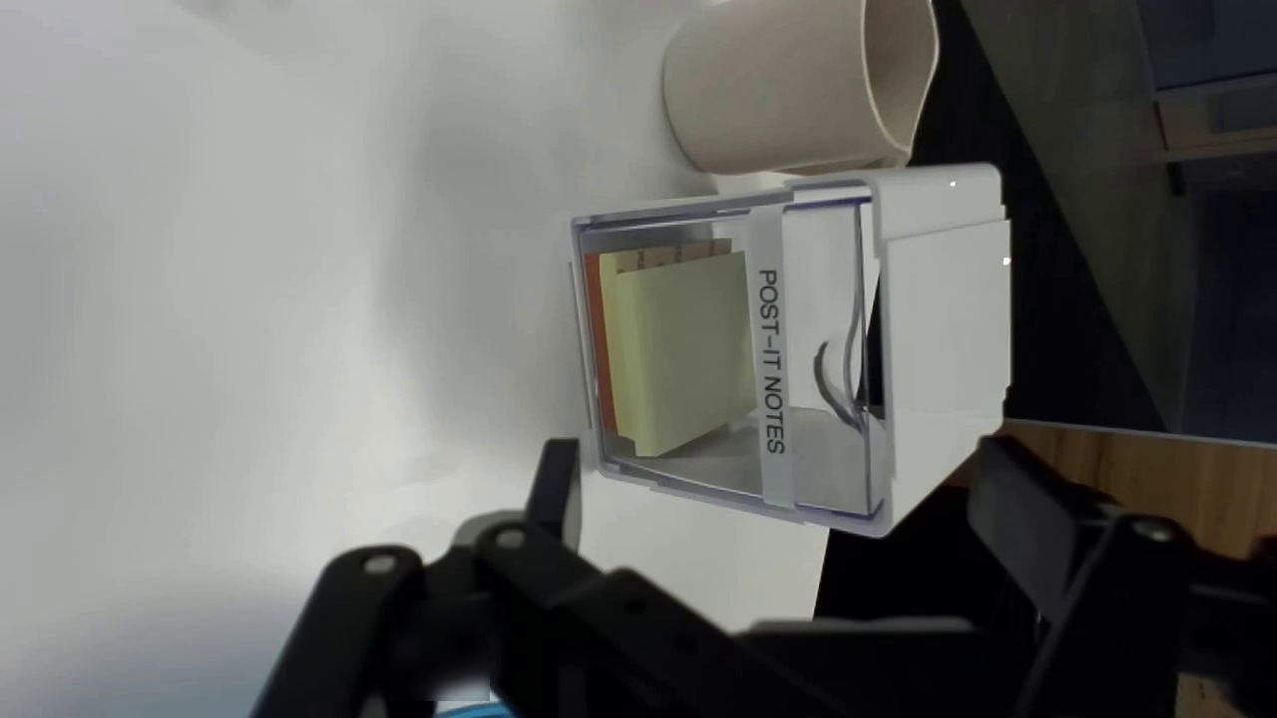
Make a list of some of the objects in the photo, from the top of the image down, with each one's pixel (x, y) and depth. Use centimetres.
beige cup: [804, 87], 29.5 cm
yellow sticky note pad: [678, 334], 30.9 cm
clear plastic box: [828, 350], 23.5 cm

